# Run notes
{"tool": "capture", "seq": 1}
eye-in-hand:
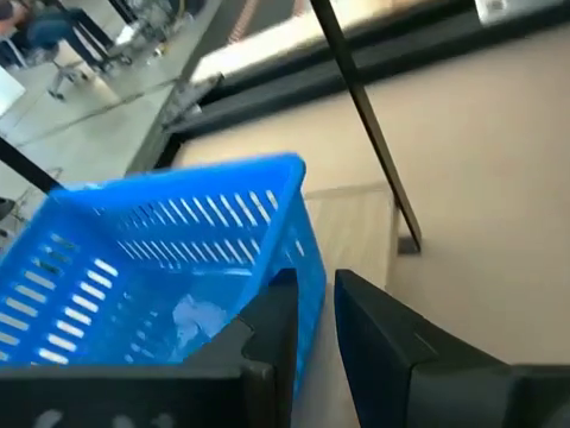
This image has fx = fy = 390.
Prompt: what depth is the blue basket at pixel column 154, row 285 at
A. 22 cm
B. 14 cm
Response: A.

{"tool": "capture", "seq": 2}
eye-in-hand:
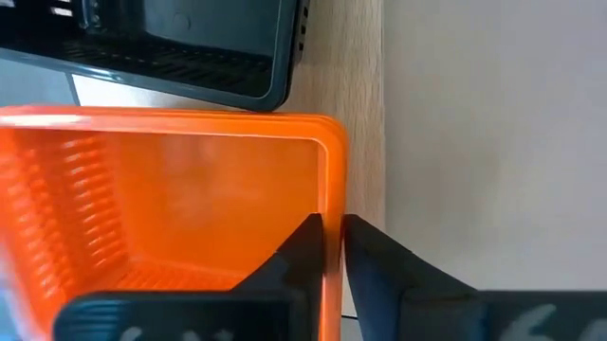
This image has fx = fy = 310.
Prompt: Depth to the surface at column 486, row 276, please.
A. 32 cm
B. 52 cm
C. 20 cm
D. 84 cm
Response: C.

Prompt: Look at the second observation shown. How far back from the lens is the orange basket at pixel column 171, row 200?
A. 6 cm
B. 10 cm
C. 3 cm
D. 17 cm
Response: D.

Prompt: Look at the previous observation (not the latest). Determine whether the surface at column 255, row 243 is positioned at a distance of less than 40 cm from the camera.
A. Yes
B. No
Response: A.

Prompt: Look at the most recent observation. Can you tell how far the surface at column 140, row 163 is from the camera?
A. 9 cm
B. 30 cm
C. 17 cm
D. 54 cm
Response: C.

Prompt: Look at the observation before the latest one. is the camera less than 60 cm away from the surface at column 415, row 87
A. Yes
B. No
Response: A.

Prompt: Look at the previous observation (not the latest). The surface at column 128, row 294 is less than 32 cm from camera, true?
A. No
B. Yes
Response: B.

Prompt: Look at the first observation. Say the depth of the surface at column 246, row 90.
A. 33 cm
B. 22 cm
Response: A.

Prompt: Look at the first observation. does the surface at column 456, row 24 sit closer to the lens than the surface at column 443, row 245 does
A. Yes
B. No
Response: B.

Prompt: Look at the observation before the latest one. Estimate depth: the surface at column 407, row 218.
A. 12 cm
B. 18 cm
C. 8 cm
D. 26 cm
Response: B.

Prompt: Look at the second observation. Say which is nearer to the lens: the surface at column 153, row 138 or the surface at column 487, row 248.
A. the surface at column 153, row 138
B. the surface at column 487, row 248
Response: A.

